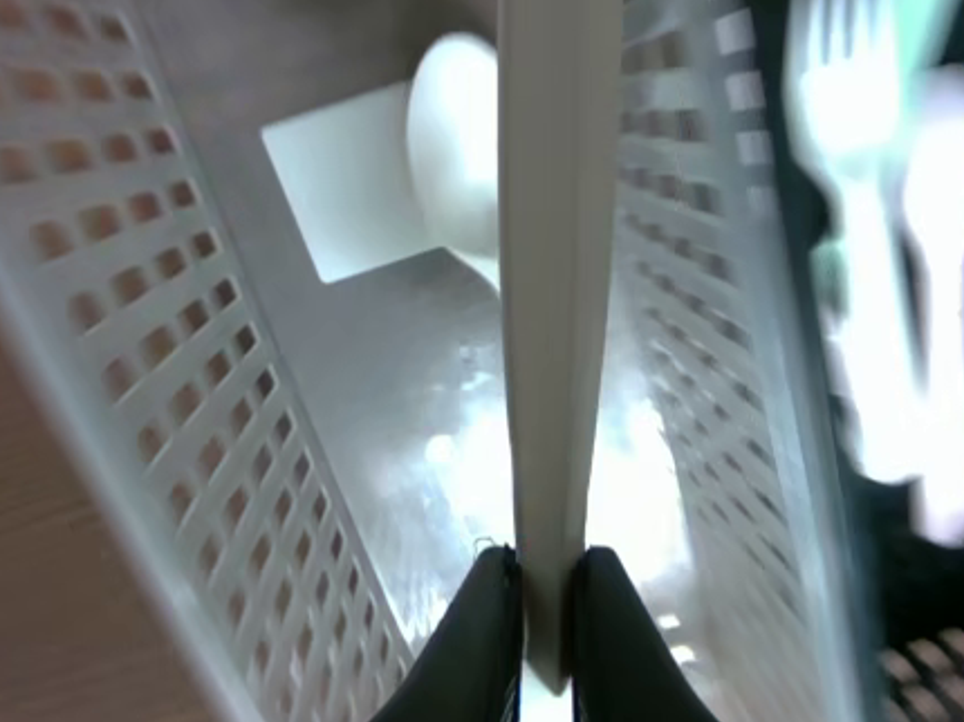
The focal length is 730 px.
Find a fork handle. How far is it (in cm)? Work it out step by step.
Pixel: (877, 306)
Edges: (846, 334), (909, 326)
Span in pixels = √((909 − 846)² + (334 − 326)²) = 64 px
Actual span ≈ 2.1 cm
Distance = focal length × actual span / span in pixels = 730 × 2.1 / 64 = 24.0 cm
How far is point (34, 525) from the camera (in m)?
0.217
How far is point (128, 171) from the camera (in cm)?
15.8
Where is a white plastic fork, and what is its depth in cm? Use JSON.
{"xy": [841, 61], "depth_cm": 19.9}
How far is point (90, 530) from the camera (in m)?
0.220
